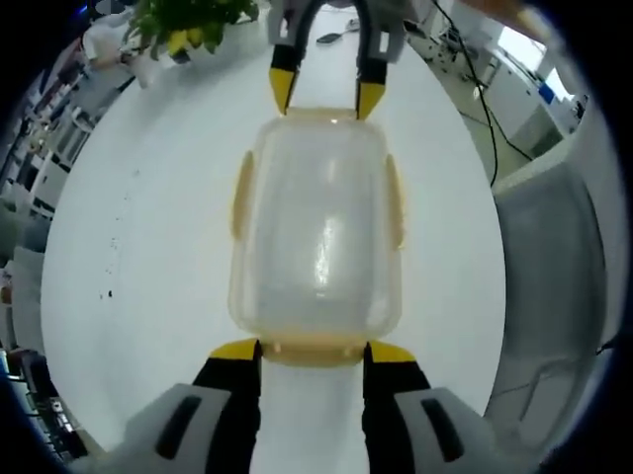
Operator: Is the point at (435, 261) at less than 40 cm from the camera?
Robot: yep
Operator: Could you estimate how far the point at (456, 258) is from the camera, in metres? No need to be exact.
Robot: 0.21 m
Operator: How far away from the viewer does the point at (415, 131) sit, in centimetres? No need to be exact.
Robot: 26 cm
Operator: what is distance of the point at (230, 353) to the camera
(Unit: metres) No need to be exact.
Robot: 0.08 m
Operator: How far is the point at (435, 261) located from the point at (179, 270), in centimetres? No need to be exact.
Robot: 30 cm
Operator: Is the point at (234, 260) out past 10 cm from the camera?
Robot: yep
